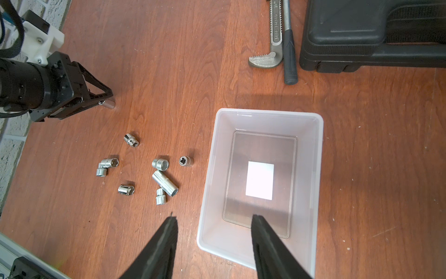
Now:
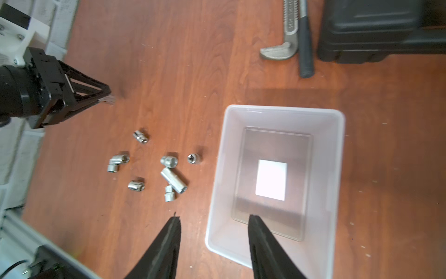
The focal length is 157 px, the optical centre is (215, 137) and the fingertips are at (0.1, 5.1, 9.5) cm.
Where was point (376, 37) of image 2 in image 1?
[349, 50]
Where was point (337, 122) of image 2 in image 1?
[318, 125]
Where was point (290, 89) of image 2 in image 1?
[276, 95]
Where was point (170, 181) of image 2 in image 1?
[161, 184]
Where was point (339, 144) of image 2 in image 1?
[319, 143]
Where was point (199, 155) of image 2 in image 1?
[190, 157]
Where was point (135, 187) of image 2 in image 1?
[125, 191]
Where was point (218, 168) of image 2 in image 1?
[208, 170]
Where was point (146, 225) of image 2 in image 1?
[136, 230]
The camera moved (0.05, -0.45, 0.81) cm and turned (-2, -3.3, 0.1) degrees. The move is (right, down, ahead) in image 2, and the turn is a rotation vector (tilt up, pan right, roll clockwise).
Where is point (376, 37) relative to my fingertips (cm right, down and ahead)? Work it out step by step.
Match in image 1: (349, 50)
Lens distortion: small
Without the rotation = (349, 50) rotated by (2, 3.3, -0.1) degrees = (368, 37)
Disparity in x = 368 - 376 = -8 px, too small to triangulate
Depth by eye ≈ 15.4 cm
Right of the camera ≈ 15.9 cm
Down from the camera ≈ -9.2 cm
Offset = (right, down, depth) - fingertips = (15.9, -9.2, 15.4) - (0.1, 5.1, 9.5) = (15.8, -14.3, 5.9) cm
Between the fingers? no
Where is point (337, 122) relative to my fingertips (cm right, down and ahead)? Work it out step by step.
Match in image 1: (318, 125)
Lens distortion: small
Without the rotation = (318, 125) rotated by (2, 3.3, -0.1) degrees = (332, 119)
Disparity in x = 332 - 337 = -5 px, too small to triangulate
Depth by eye ≈ 14.0 cm
Right of the camera = (x - centre x) · depth / focal length = (337 - 215) · 14.0 / 157 = 10.9 cm
Down from the camera = (y - centre y) · depth / focal length = (122 - 137) · 14.0 / 157 = -1.3 cm
Offset = (right, down, depth) - fingertips = (10.9, -1.3, 14.0) - (0.1, 5.1, 9.5) = (10.8, -6.4, 4.5) cm
Between the fingers? no
